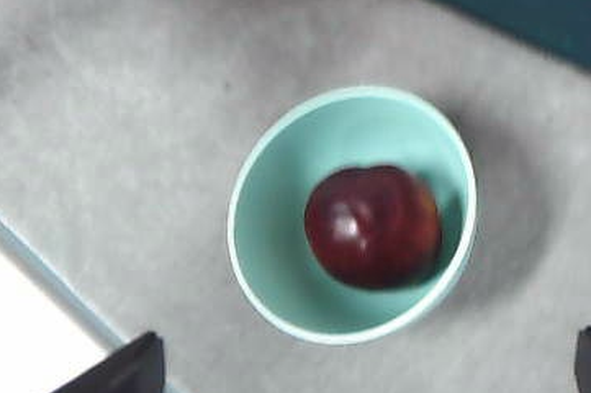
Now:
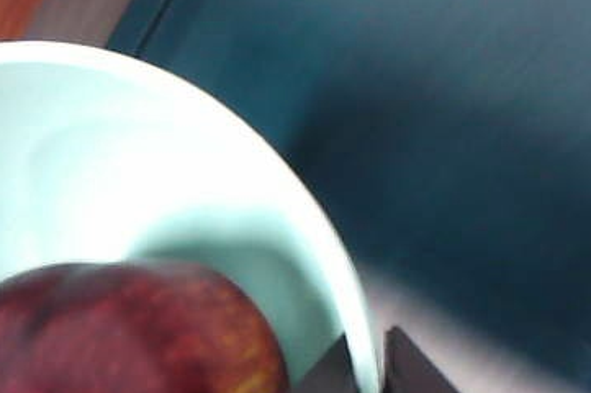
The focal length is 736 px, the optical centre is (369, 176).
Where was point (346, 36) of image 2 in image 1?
out of view
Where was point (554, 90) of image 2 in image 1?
out of view
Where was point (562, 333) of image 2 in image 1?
out of view
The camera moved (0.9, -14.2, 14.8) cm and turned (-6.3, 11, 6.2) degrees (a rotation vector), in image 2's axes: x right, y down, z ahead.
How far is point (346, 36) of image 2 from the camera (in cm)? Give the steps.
Match in image 1: out of view, so can't triangulate
Depth ~ 24.8 cm
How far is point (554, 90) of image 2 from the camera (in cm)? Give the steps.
Match in image 1: out of view, so can't triangulate
Depth ~ 22.9 cm
